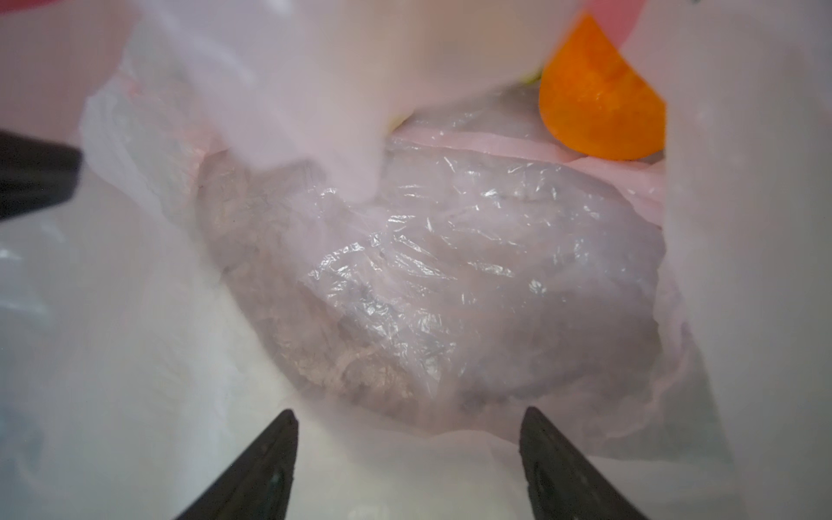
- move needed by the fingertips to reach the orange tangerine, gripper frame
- 7.3 cm to the right; 8.9 cm up; 6.5 cm forward.
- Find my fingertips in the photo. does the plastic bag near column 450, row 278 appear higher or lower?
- Higher.
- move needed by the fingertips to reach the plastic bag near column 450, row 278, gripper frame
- 2.0 cm to the right; 1.1 cm up; 6.9 cm forward.
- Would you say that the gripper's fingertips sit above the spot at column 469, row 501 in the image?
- Yes.
